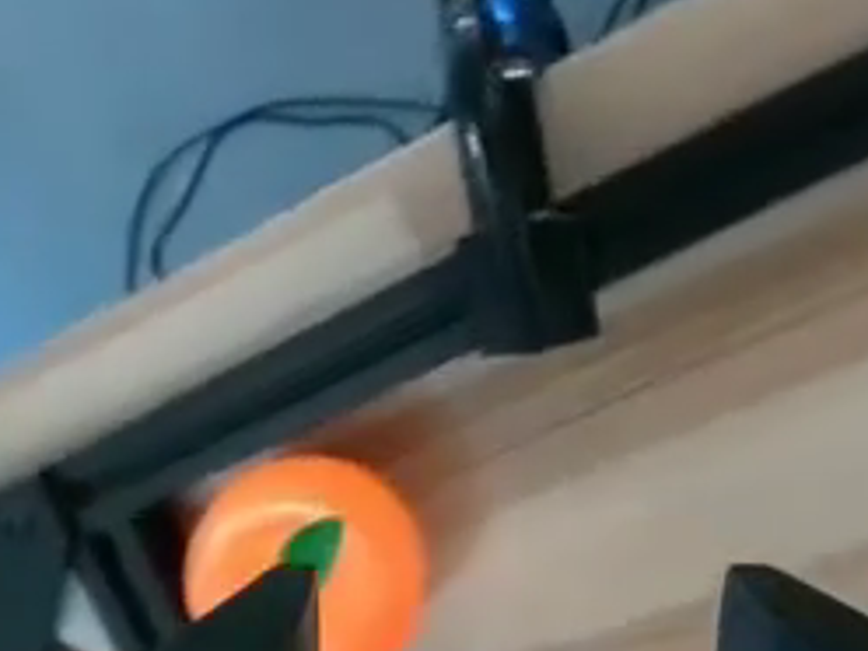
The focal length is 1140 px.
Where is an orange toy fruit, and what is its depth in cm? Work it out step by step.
Location: (285, 491)
Endpoints: (210, 501), (418, 625)
Size in pixels = √((418 − 210)² + (625 − 501)²) = 242 px
True size ≈ 4.9 cm
Depth = focal length × true size / size in pixels = 1140 × 4.9 / 242 = 23.1 cm
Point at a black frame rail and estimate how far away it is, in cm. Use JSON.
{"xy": [495, 299], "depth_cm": 22.2}
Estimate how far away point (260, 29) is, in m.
1.03
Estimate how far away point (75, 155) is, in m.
1.10
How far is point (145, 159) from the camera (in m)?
1.08
